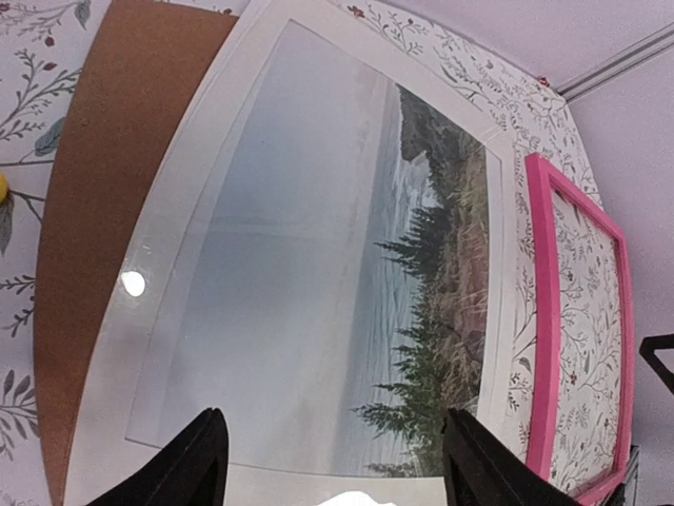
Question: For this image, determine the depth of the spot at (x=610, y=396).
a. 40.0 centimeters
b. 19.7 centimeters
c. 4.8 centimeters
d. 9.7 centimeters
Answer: a

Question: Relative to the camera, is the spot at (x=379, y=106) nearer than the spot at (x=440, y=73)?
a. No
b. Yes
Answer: b

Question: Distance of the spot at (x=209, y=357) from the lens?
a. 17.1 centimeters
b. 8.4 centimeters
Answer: a

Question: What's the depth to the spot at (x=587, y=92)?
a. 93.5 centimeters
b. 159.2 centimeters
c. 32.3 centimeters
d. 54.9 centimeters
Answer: d

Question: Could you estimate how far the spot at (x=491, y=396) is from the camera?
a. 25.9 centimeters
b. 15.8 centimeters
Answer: a

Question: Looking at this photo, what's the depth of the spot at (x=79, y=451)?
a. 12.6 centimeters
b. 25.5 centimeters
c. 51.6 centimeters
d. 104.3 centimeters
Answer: a

